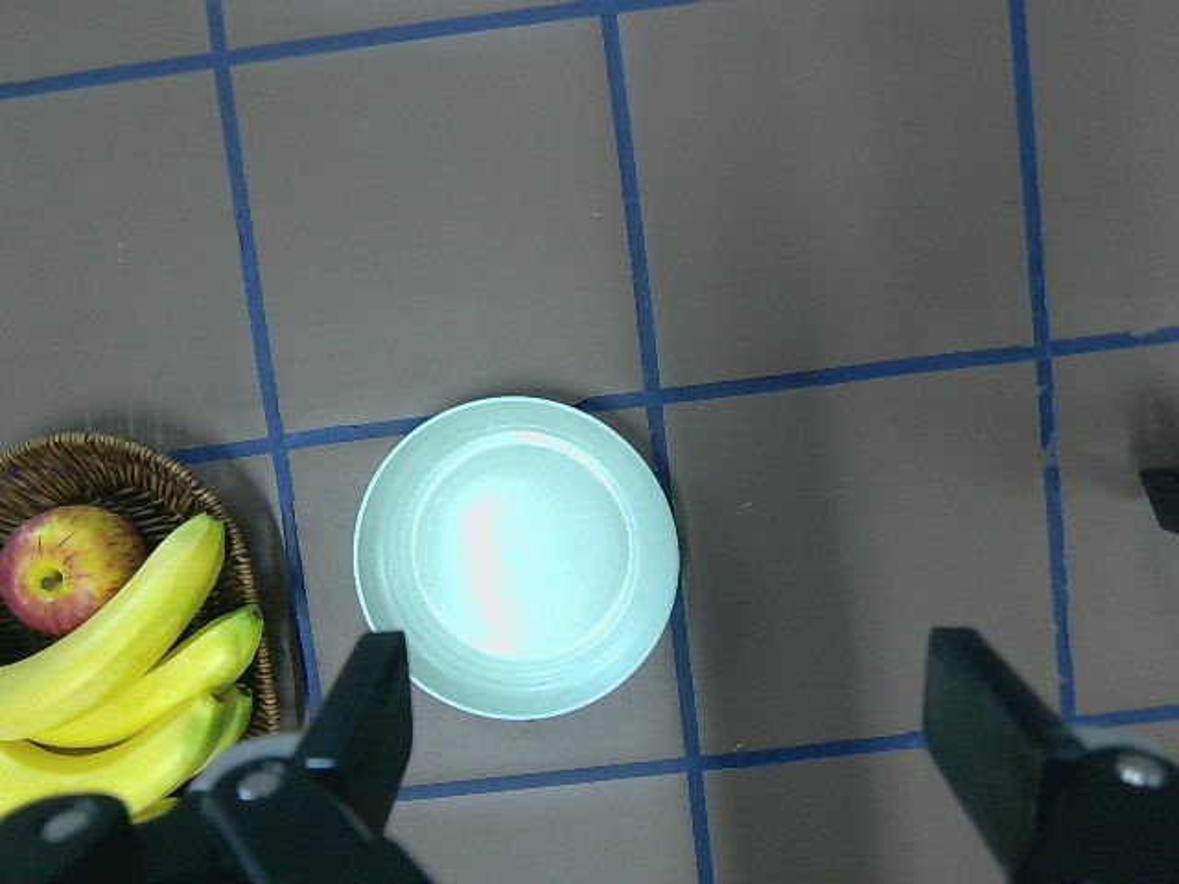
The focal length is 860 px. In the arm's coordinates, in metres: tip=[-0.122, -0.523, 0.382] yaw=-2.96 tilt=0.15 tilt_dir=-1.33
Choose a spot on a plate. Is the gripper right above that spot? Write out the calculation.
Plate: at (518, 547)
Spot straight below the gripper: (643, 469)
Gap right in the picture ≈ -0.077 m
Gap up in the picture ≈ -0.050 m
Picture right, in the arm's axes = (cos(yaw), sin(yaw)) = (cos(-2.96), sin(-2.96)) = (-0.984, -0.181)
Picture up, in the arm's axes = (-sin(yaw), cos(yaw)) = (0.181, -0.984)
Move = gap right · picture right + gap up · picture up = -0.077 · (-0.984, -0.181) + (-0.050) · (0.181, -0.984) = (0.067, 0.063) m
Target = tip + move = (-0.122, -0.523) + (0.067, 0.063) = (-0.055, -0.460) m
Distance to move = √(0.067² + 0.063²) = 0.092 m
Lined up (within 0.02 m)? 0.092 ≥ 0.02, so no
